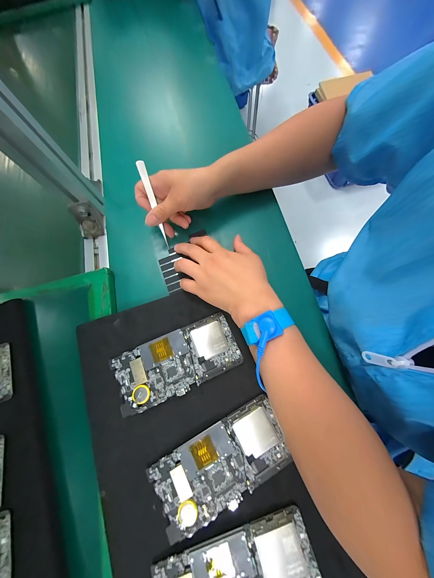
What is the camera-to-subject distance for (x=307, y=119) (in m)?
0.261

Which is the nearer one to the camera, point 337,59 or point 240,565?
point 240,565

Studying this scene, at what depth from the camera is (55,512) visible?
203 millimetres

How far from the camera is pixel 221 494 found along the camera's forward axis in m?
0.199

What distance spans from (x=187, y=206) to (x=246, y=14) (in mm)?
820

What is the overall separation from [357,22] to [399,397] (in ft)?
8.394

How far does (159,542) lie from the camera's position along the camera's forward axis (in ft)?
0.623

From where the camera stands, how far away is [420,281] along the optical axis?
0.542ft

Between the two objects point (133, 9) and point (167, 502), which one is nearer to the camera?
point (167, 502)

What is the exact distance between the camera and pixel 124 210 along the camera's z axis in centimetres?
34.6

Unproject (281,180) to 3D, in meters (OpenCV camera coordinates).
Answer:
(0.108, -0.182, 0.313)

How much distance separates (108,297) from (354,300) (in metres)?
0.320

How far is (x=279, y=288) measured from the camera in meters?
0.294

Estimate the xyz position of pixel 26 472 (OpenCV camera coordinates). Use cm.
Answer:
(-21.3, 20.6, 20.9)

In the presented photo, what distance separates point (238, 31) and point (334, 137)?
725 mm

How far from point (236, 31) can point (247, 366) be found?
3.351 ft

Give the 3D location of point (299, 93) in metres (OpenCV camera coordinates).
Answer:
(0.567, -1.334, 1.275)

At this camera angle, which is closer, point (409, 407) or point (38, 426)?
point (409, 407)

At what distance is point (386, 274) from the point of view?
191 millimetres

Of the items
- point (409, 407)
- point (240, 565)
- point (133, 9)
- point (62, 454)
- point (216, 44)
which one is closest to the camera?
point (409, 407)

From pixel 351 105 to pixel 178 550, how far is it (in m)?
0.539

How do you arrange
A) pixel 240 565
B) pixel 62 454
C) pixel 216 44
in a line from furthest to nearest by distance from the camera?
pixel 216 44
pixel 62 454
pixel 240 565

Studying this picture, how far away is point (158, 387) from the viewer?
22.8 centimetres
